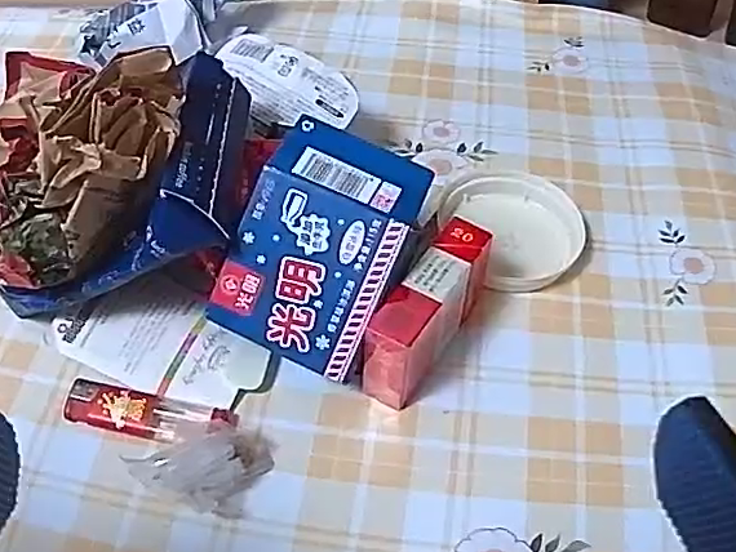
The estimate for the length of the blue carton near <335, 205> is 0.114m.
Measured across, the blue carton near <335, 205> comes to 0.079m.
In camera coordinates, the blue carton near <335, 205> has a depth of 0.380m.
